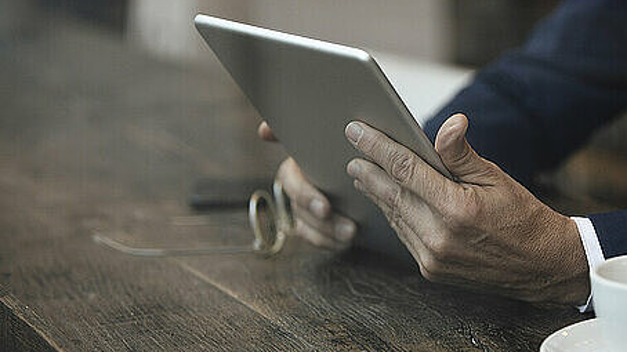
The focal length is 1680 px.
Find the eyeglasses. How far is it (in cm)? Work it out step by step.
Pixel: (260, 221)
Edge pixels: (95, 242), (292, 217)
Span in the image = √((292 - 95)² + (242 - 217)²) = 199 px
Actual span ≈ 16.2 cm
Depth = focal length × actual span / span in the image = 1680 × 16.2 / 199 = 136.8 cm
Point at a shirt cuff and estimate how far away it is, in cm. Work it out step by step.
Pixel: (589, 251)
Edge pixels: (587, 218), (591, 309)
Span in the image = √((591 - 587)² + (309 - 218)²) = 91 px
Actual span ≈ 6.3 cm
Depth = focal length × actual span / span in the image = 1680 × 6.3 / 91 = 116.3 cm
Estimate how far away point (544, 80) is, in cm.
164.6
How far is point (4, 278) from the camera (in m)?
1.257
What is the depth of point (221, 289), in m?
1.225
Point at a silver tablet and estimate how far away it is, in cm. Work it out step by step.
Pixel: (319, 109)
Edge pixels: (206, 15), (410, 258)
Span in the image = √((410 - 206)² + (258 - 15)²) = 317 px
Actual span ≈ 22.6 cm
Depth = focal length × actual span / span in the image = 1680 × 22.6 / 317 = 119.8 cm
